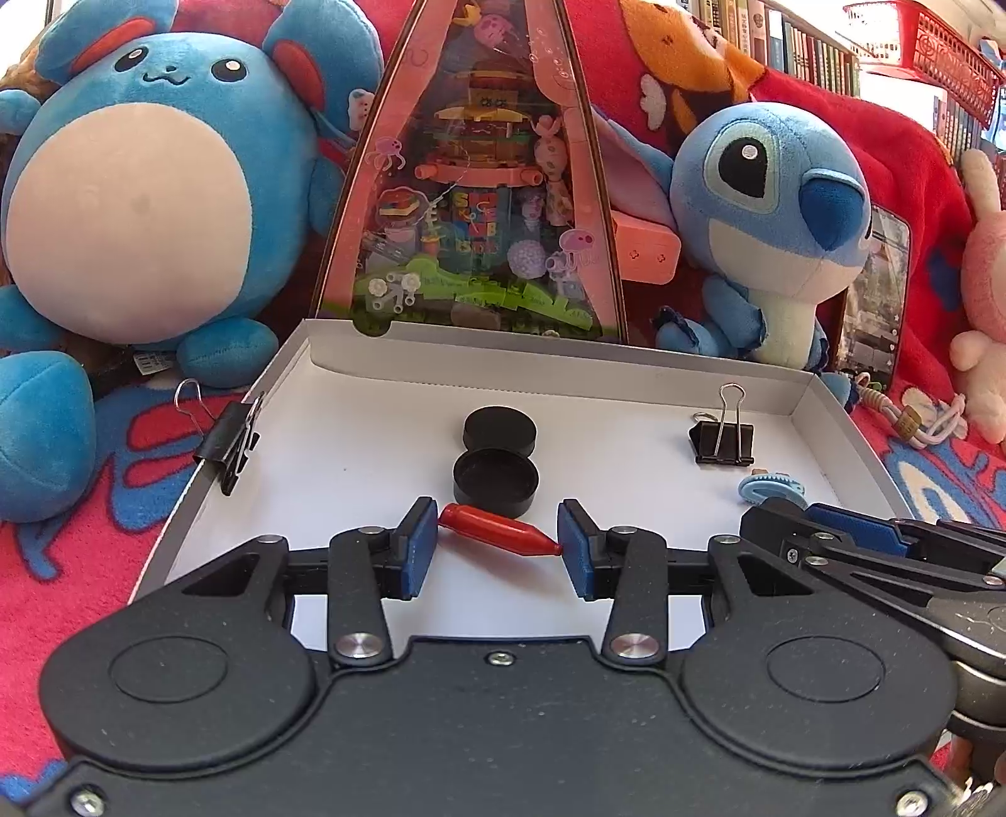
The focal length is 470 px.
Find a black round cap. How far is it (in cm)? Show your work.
Position in the image: (497, 481)
Opposite edges: (454, 468), (535, 491)
Size in the image = √((535 − 454)² + (491 − 468)²) = 84 px
Real size ≈ 3.3 cm
Distance from the camera = focal length × real size / size in the image = 470 × 3.3 / 84 = 18.5 cm
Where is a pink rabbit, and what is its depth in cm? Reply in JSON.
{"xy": [550, 151], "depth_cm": 20.2}
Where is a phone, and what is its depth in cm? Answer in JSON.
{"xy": [867, 344], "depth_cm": 30.7}
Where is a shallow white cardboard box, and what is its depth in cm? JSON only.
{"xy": [361, 421], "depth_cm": 21.6}
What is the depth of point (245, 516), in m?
0.159
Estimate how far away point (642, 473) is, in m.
0.210
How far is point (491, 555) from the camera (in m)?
0.167
